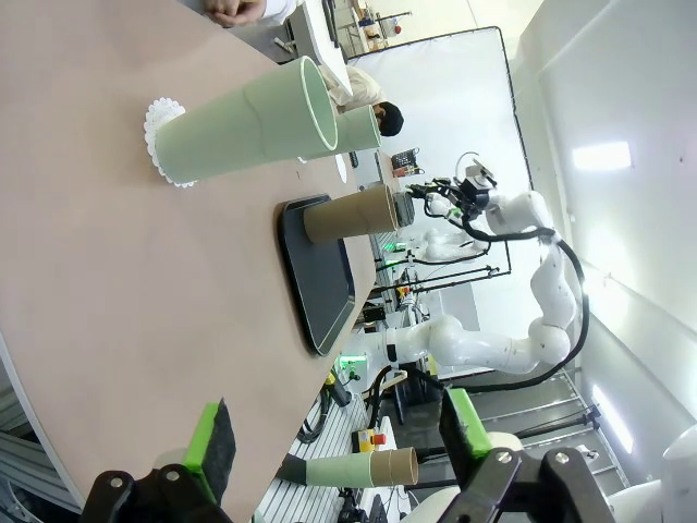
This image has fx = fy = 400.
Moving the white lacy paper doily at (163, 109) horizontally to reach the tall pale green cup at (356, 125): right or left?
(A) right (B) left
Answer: A
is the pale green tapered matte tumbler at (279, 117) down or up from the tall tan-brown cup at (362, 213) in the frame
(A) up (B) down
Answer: A
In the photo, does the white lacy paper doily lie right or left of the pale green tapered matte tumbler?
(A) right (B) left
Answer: B
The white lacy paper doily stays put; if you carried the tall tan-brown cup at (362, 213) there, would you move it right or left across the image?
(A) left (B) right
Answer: A
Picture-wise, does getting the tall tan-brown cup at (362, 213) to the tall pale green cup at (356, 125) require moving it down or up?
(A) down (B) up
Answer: B
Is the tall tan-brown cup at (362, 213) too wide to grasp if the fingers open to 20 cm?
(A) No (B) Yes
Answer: A
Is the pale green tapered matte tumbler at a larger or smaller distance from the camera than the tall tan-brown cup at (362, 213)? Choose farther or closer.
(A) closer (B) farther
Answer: A
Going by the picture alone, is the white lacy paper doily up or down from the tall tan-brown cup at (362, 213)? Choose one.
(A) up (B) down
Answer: A
